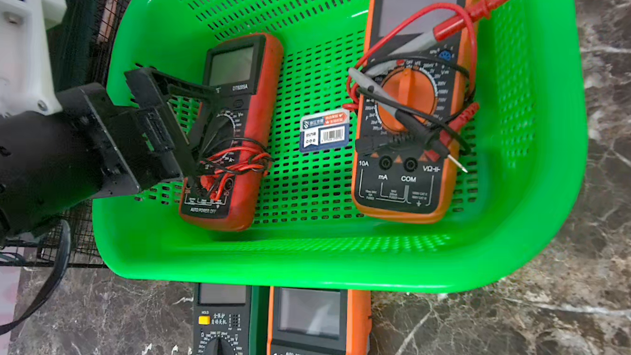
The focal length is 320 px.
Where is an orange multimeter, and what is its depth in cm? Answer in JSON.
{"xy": [230, 130], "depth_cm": 30.5}
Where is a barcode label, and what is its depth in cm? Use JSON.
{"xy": [334, 134], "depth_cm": 29.8}
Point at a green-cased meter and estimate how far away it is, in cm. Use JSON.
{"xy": [230, 309], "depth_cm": 29.9}
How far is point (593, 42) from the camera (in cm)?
22.2
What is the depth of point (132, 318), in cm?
40.2
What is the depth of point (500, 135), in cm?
22.3
